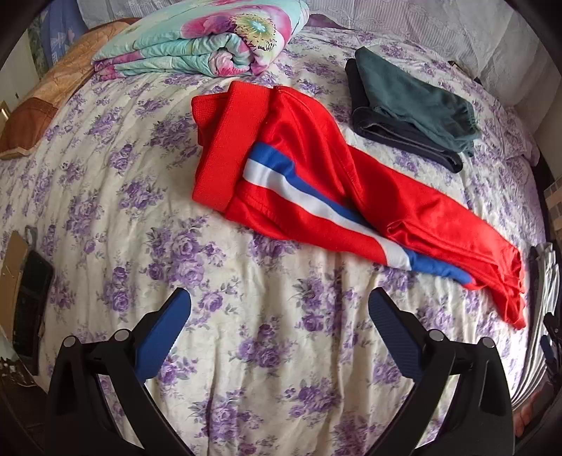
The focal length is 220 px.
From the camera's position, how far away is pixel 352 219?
0.207 meters

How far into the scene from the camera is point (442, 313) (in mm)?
193

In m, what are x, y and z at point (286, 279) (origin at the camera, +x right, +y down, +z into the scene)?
(0.007, 0.046, 0.195)

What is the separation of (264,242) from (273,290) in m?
0.046

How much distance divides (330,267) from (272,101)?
158 mm

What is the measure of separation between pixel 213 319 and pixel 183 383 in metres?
0.069

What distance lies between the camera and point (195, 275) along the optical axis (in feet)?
0.572

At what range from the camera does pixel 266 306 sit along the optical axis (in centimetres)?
18.6

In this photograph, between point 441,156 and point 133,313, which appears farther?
point 441,156

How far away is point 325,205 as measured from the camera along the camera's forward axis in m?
0.197

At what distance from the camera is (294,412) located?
5.79 inches

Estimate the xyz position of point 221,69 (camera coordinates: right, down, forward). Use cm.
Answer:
(-9.4, -26.2, 27.1)

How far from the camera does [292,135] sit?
0.165m

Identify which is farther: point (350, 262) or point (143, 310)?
point (350, 262)

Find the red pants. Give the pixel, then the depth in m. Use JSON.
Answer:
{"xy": [351, 196], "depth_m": 0.212}

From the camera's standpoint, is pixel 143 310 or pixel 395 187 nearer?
pixel 143 310

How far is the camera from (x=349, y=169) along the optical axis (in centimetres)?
20.1

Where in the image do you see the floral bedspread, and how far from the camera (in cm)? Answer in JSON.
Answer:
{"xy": [140, 196], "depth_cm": 19.6}

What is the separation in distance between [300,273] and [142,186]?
0.192 m
